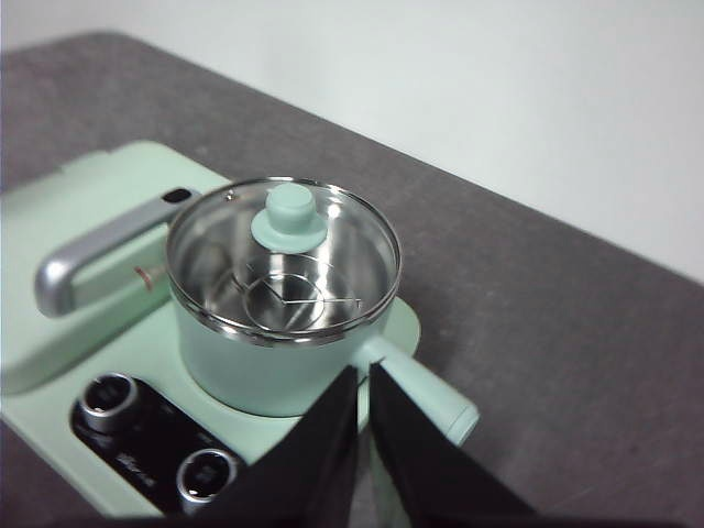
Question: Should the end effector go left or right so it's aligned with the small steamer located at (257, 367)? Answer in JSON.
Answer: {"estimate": "left"}

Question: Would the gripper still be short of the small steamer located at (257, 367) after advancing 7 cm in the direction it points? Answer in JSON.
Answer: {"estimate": true}

